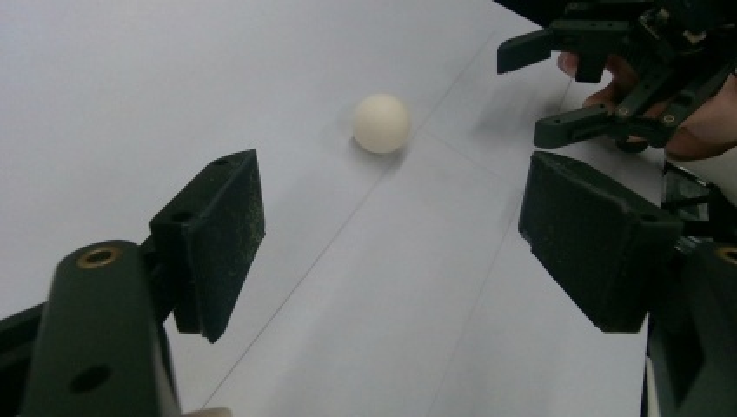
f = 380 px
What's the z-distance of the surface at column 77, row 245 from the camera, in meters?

0.188

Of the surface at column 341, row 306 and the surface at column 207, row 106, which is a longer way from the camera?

surface at column 207, row 106

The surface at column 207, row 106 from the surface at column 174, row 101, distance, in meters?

0.021

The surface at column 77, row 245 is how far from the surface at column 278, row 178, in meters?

0.110

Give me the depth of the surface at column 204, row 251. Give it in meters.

0.077

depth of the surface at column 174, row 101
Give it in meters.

0.251

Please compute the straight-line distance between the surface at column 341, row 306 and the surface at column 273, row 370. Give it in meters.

0.047

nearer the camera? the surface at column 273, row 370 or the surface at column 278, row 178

surface at column 273, row 370

